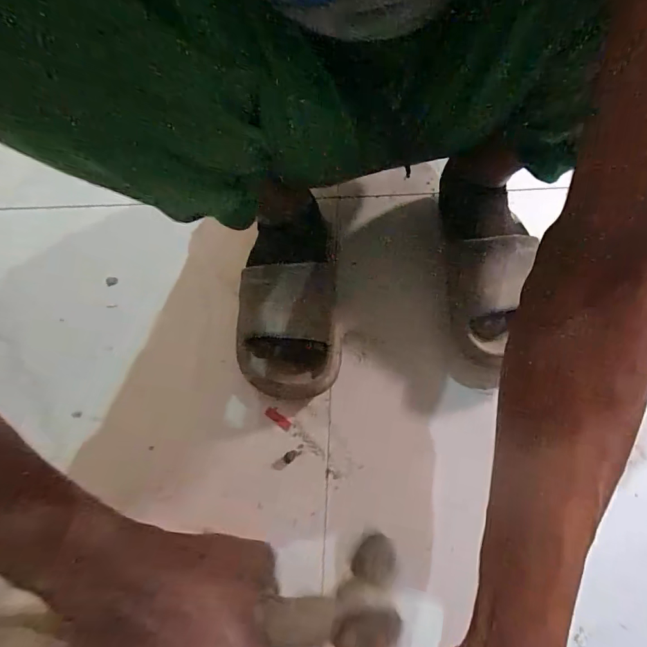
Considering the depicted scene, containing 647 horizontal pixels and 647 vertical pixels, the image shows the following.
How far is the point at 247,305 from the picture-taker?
520 millimetres

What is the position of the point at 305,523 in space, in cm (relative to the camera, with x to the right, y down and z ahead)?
(-1.5, 19.4, 42.9)

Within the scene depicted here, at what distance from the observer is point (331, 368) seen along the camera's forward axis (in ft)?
1.596

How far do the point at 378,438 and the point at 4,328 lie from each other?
0.485 meters

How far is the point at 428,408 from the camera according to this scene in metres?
0.464

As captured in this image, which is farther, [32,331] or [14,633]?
[32,331]

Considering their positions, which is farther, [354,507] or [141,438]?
[141,438]

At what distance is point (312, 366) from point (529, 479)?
0.276 m

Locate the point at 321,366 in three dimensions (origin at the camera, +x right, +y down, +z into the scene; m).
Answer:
(0.001, 0.049, 0.488)

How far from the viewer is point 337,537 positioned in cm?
41.9

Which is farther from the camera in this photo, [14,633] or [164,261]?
[164,261]

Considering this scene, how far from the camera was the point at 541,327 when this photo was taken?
0.914 feet

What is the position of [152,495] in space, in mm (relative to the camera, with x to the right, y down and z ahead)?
(-170, 174, 461)

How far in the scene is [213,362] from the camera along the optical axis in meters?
0.529

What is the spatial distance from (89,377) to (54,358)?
0.052 m

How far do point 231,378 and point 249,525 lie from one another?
6.28 inches

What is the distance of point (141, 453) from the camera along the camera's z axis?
48.3 centimetres

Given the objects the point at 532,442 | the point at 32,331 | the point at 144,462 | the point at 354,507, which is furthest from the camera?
the point at 32,331

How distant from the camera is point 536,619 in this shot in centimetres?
22.2

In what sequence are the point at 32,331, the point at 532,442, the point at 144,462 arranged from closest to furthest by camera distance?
the point at 532,442 < the point at 144,462 < the point at 32,331

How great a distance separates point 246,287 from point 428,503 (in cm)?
31.4

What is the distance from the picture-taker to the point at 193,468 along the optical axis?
18.59 inches

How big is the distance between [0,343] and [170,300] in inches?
7.83
